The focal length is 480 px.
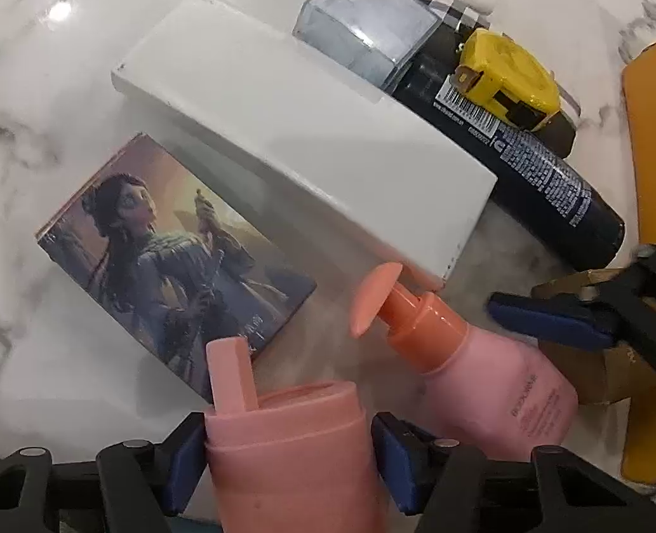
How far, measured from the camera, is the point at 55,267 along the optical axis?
0.166 metres

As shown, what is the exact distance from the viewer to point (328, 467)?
0.387 feet

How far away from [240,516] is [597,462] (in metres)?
0.206

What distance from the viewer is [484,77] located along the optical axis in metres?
0.183

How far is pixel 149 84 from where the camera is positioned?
164 mm

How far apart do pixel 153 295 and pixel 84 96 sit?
0.106 metres

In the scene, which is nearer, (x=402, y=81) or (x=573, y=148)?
(x=402, y=81)

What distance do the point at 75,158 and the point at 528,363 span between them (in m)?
0.200

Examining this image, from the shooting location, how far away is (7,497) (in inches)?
2.76

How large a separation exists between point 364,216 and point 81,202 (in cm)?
10.3

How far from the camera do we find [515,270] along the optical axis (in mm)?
224

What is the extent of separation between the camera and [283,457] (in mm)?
117

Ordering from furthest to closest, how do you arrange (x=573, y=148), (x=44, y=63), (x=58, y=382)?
(x=573, y=148) > (x=44, y=63) > (x=58, y=382)

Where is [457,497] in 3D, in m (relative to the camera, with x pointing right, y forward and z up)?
(0.024, 0.076, -0.041)

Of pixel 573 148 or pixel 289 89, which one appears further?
pixel 573 148

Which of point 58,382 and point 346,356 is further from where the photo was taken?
point 346,356

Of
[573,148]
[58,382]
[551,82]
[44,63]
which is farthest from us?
[573,148]

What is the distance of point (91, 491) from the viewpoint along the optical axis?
82 mm

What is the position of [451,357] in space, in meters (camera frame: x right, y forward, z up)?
(0.045, 0.166, -0.032)

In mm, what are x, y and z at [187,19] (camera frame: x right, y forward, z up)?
(-56, 174, 105)

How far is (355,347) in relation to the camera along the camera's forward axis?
0.193 m

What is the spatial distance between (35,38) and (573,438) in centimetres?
34.3

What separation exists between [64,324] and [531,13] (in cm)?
34.4
